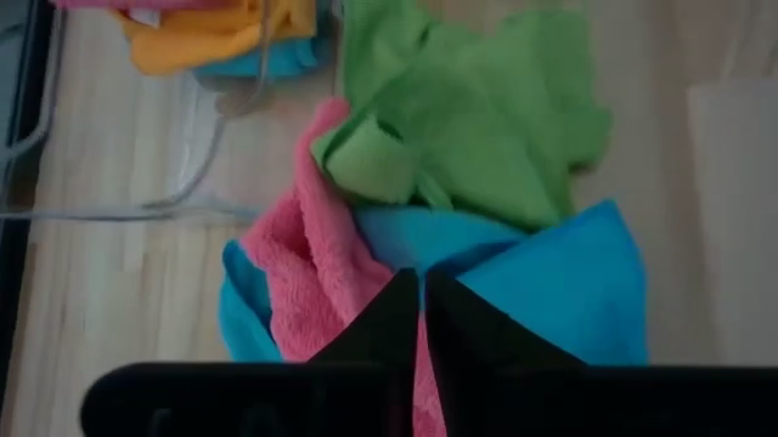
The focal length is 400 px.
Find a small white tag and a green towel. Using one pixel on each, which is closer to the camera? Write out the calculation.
Small white tag: at (152, 20), depth ≈ 24.7 cm
Green towel: at (474, 126), depth ≈ 18.4 cm
Compare the depths: 18.4 < 24.7
Closer: green towel
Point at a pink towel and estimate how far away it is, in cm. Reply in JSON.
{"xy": [304, 244], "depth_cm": 19.7}
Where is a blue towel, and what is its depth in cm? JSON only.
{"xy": [561, 277], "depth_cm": 17.5}
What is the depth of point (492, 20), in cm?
23.5
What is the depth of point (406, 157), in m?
0.177
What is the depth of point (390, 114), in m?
0.181
